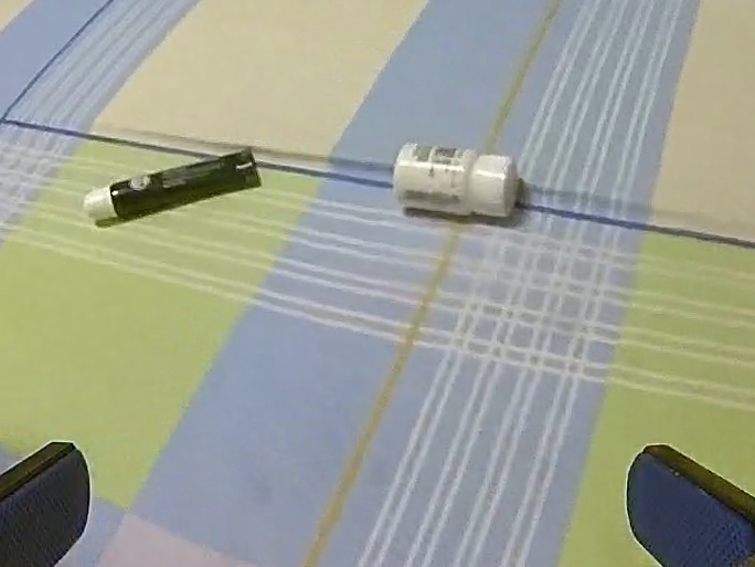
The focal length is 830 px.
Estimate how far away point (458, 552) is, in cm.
25.2
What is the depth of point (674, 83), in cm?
37.0
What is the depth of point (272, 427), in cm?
29.7
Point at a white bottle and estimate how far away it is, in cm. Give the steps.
Pixel: (431, 179)
Edge pixels: (393, 174), (516, 189)
Size in pixels = √((516 − 393)² + (189 − 174)²) = 124 px
True size ≈ 5.1 cm
Depth = focal length × true size / size in pixels = 830 × 5.1 / 124 = 34.1 cm
